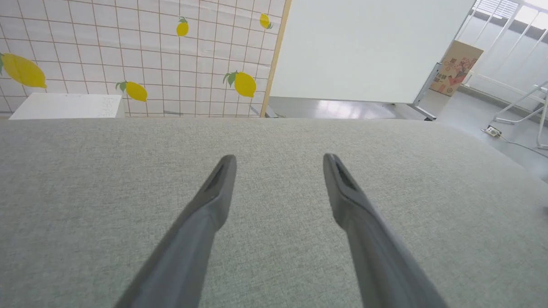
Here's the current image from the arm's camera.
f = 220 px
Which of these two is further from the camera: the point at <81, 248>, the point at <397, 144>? the point at <397, 144>
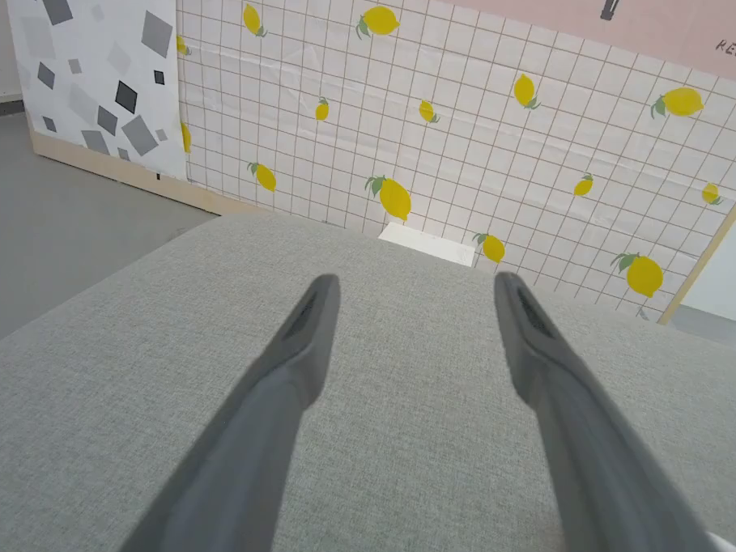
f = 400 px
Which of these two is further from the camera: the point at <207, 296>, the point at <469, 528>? the point at <207, 296>
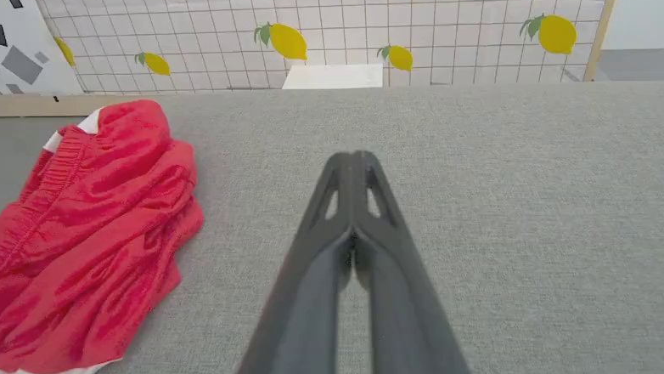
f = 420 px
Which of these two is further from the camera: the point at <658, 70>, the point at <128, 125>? the point at <658, 70>
